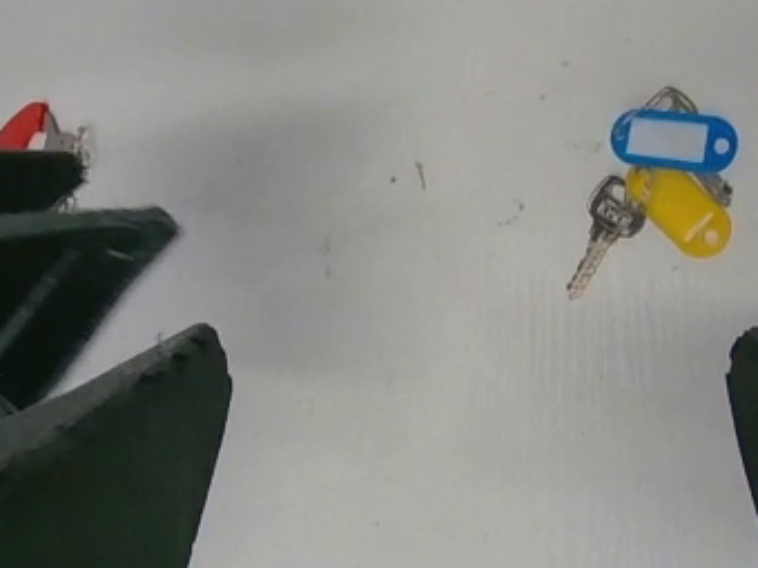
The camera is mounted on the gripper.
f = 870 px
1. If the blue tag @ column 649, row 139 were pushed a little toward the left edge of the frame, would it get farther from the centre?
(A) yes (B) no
B
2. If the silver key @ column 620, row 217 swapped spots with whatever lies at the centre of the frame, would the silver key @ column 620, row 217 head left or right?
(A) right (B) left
B
